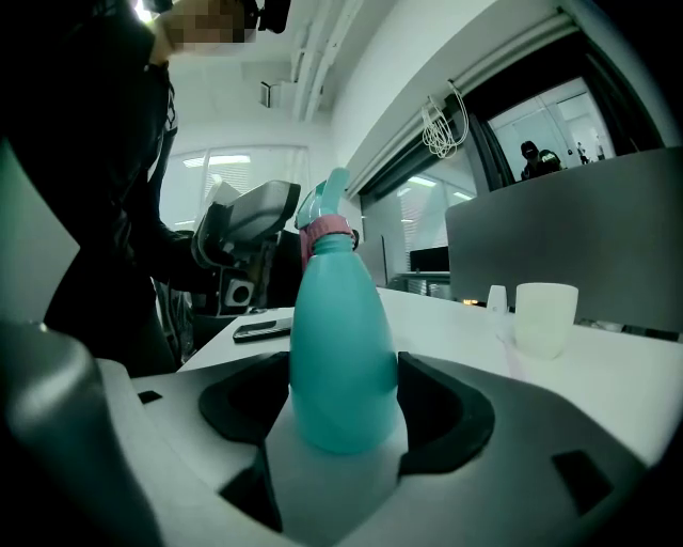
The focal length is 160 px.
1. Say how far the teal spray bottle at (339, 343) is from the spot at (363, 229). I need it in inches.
74.6
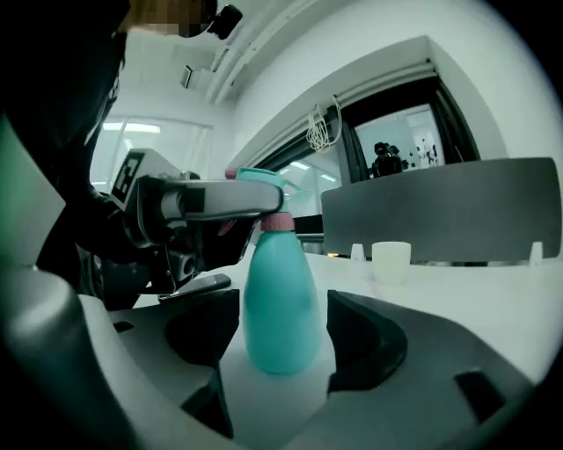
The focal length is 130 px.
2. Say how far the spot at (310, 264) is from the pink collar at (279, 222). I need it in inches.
14.5
